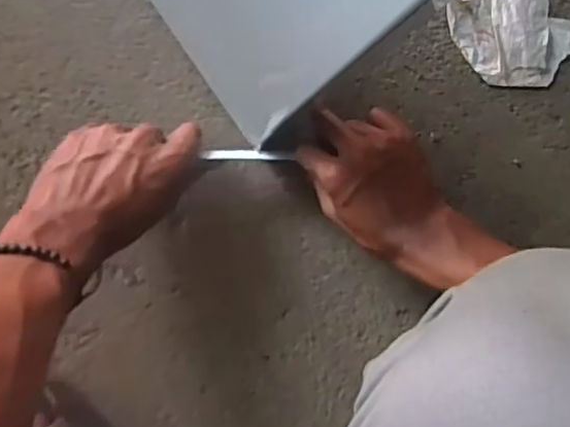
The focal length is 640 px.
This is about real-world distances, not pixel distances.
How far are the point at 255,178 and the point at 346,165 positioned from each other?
13.0 cm

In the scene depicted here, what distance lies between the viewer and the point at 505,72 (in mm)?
549

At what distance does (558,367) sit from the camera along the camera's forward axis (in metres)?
0.176

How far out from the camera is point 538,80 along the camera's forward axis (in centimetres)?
54.8

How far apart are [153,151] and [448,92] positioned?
0.846 feet

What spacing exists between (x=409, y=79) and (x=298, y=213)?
15.5 cm

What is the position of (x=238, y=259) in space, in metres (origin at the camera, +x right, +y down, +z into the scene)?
(-0.035, 0.035, 0.586)

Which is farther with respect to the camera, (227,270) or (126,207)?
(227,270)

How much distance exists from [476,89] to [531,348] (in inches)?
16.44

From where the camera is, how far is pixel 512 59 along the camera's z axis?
1.788ft

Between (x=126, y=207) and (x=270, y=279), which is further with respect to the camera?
(x=270, y=279)

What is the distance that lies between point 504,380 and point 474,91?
1.394 feet

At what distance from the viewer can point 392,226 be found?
0.465 m

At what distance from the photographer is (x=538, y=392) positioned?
17.3cm

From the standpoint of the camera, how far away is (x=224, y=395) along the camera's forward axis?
23.55 inches

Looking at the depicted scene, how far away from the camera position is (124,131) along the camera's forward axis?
50.1 cm

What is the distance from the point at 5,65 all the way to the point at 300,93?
9.45 inches

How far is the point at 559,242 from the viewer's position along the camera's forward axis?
56.8 centimetres

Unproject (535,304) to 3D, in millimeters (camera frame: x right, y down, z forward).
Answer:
(77, 28, 193)

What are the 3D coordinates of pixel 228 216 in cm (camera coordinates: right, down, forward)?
(-4.4, -0.1, 58.0)
